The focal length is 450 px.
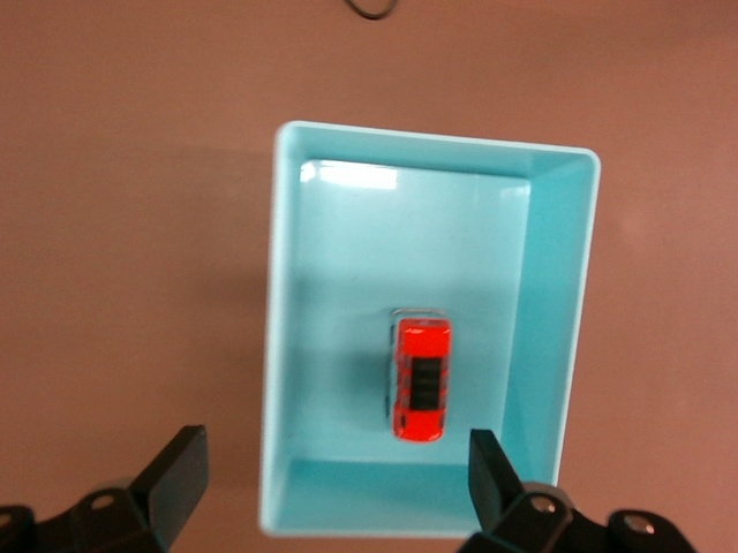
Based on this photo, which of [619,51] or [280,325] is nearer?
[280,325]

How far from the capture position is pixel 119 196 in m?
0.404

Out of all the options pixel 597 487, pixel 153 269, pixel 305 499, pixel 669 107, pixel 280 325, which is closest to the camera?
pixel 280 325

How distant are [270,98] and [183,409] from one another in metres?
0.306

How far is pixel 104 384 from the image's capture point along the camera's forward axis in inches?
16.53

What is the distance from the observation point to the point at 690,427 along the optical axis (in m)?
0.483

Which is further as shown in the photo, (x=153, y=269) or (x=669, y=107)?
(x=669, y=107)

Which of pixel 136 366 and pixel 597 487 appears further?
pixel 597 487

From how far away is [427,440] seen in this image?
40.1 centimetres

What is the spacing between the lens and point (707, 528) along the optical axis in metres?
0.498

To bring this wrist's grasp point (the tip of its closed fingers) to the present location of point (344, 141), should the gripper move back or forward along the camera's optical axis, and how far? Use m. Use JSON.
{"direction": "forward", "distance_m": 0.192}

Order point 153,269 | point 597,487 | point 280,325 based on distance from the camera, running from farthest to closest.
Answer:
1. point 597,487
2. point 153,269
3. point 280,325

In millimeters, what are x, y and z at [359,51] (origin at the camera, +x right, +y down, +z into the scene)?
(-12, -209, 408)

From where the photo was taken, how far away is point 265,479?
1.156 feet

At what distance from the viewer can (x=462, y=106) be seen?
0.423 meters

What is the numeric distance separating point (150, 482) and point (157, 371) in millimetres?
343

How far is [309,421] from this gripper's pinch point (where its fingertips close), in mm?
299

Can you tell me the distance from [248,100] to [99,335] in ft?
0.850

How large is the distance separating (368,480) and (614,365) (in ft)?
0.922

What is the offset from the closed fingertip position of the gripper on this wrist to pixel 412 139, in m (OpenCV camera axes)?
(0.041, -0.165, 0.175)

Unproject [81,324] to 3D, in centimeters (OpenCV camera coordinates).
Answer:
(-27.1, 4.3, 41.2)

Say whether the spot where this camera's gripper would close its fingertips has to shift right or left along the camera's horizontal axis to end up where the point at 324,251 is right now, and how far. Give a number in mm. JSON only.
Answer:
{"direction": "left", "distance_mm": 35}

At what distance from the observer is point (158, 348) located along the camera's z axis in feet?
1.383

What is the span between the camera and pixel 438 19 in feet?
1.352

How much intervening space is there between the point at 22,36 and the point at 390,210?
13.88 inches

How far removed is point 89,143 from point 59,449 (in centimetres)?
29.0

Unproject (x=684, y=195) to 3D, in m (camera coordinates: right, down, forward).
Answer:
(0.320, -0.085, 0.453)
